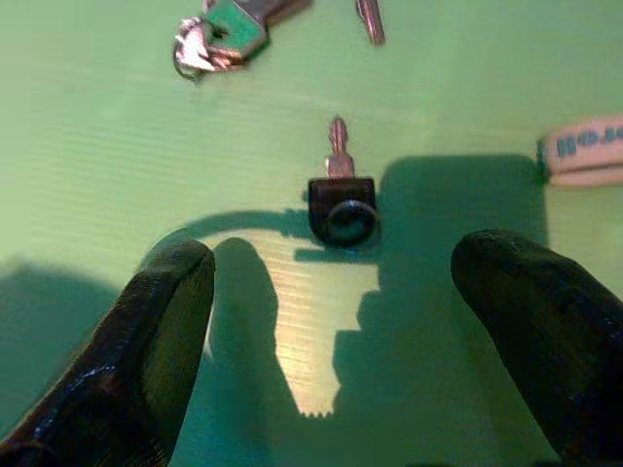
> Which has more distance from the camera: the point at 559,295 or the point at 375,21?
the point at 375,21
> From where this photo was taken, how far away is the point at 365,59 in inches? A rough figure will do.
5 inches
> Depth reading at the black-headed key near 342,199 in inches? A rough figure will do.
5 inches
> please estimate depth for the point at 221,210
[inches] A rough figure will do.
5 inches
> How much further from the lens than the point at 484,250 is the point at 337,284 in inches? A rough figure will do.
1 inch
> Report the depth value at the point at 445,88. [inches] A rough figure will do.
5 inches
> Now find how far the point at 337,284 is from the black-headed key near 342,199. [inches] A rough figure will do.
1 inch
